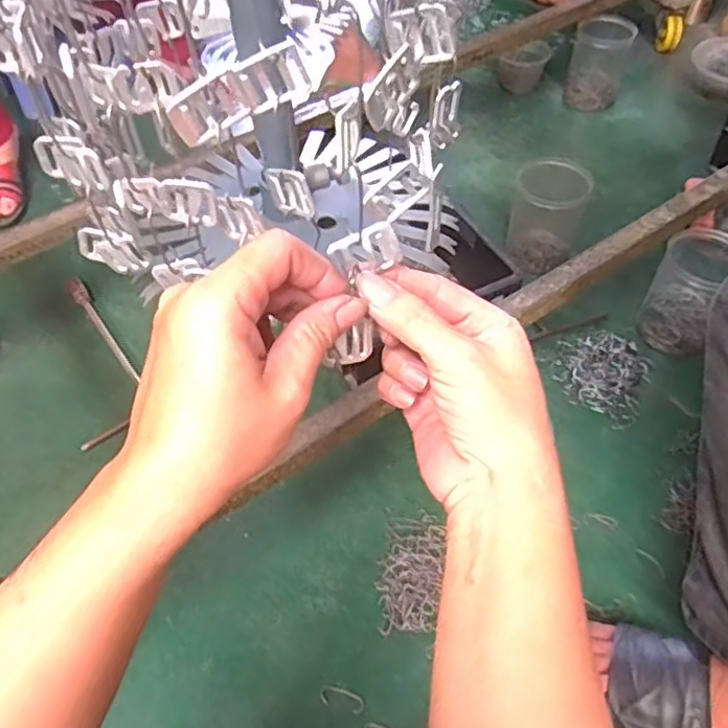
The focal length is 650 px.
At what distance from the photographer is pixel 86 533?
23.8 centimetres

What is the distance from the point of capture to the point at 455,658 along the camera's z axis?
25.6 centimetres

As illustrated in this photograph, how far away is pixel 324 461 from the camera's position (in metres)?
0.773

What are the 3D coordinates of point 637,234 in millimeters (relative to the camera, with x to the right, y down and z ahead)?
(333, -157, 797)

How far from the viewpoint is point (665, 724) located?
0.569 m

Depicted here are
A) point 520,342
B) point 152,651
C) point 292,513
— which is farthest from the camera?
point 292,513

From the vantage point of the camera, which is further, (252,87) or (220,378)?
(252,87)

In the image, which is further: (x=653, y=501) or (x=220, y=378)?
(x=653, y=501)

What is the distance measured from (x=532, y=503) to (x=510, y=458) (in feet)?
0.064

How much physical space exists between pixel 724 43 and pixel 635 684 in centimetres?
128.2

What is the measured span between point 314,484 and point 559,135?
870 mm

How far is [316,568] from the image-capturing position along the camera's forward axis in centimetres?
72.0

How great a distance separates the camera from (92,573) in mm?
235

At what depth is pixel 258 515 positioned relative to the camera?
2.470ft

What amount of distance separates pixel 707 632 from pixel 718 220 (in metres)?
0.657

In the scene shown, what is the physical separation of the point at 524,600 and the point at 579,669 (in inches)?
1.20

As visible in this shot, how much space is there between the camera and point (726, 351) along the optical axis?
48.9 cm

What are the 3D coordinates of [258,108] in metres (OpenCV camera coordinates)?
(-0.042, -0.103, 0.263)

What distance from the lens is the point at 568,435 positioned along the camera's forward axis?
0.819m

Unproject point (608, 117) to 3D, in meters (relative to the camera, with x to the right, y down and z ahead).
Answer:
(0.472, -0.476, 1.263)

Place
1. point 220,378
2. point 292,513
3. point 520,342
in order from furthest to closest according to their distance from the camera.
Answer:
point 292,513 → point 520,342 → point 220,378

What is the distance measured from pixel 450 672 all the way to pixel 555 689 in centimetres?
4.2

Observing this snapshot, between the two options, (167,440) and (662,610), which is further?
(662,610)
